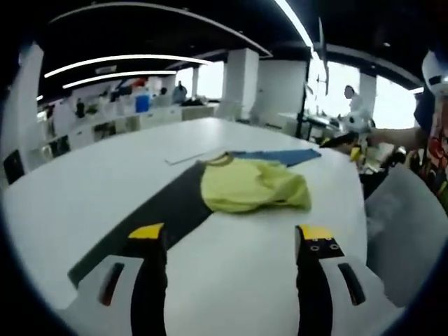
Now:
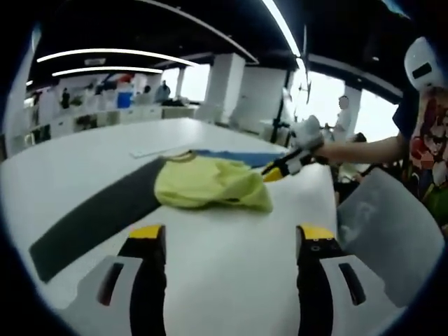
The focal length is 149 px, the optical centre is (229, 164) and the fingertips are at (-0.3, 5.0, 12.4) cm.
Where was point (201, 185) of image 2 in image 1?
[248, 189]
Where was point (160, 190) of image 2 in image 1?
[209, 197]
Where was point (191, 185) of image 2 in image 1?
[238, 189]
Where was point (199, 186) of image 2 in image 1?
[246, 190]
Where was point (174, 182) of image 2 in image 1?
[220, 187]
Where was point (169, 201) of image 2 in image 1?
[219, 207]
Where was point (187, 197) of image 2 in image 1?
[238, 201]
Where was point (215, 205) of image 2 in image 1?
[264, 207]
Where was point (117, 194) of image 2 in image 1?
[166, 203]
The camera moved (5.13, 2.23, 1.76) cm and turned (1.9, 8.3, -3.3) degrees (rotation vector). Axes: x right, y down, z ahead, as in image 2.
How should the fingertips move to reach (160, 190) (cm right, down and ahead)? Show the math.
Match in image 1: (209, 197)
Lens distortion: too large to triangulate
Estimated depth ~ 27.8 cm
Right of the camera ~ -14.1 cm
Down from the camera ~ 5.4 cm
From the fingertips = (right, down, depth) - fingertips = (-14.1, 5.4, 27.8) - (-0.3, 5.0, 12.4) = (-13.8, 0.4, 15.4) cm
If I closed now, would that point be between the fingertips? no
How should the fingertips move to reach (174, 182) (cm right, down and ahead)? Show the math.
Match in image 1: (220, 187)
Lens distortion: too large to triangulate
Estimated depth ~ 32.3 cm
Right of the camera ~ -12.5 cm
Down from the camera ~ 4.1 cm
From the fingertips = (right, down, depth) - fingertips = (-12.5, 4.1, 32.3) - (-0.3, 5.0, 12.4) = (-12.2, -0.9, 19.9) cm
If I closed now, would that point be between the fingertips? no
